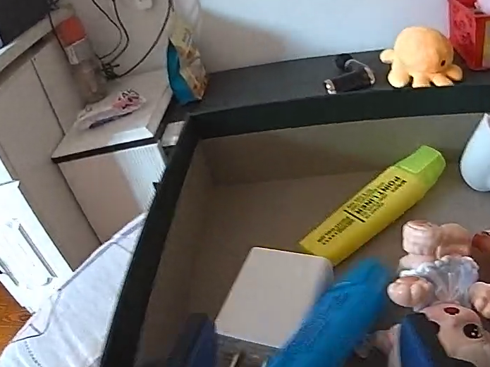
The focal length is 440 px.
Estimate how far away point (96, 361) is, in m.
0.189
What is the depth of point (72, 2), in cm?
104.1
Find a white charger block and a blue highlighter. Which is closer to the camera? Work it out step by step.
White charger block: at (272, 305), depth ~ 17.6 cm
Blue highlighter: at (314, 347), depth ~ 13.8 cm
Compare the depths: 13.8 < 17.6
Answer: blue highlighter
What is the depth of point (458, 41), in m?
1.108
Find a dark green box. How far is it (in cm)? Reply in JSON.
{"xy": [166, 198], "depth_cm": 20.1}
